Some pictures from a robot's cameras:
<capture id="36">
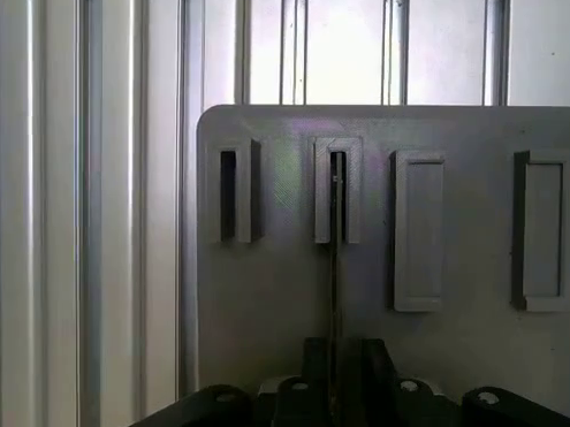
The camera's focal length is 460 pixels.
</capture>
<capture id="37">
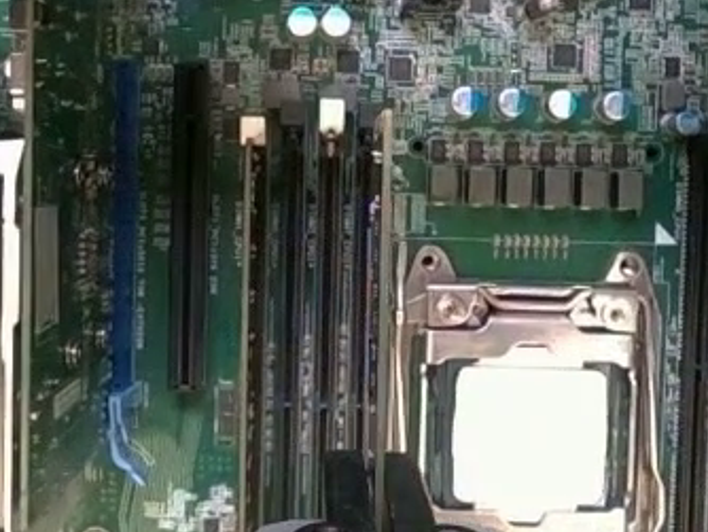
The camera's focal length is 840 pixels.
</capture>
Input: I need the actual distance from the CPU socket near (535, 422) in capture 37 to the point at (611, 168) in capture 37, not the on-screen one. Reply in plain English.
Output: Going straight from the CPU socket near (535, 422) in capture 37 to the point at (611, 168) in capture 37 covers 7.4 cm.
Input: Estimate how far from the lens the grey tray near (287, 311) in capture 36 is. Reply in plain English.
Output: The range from the camera to the grey tray near (287, 311) in capture 36 is 17.2 cm.
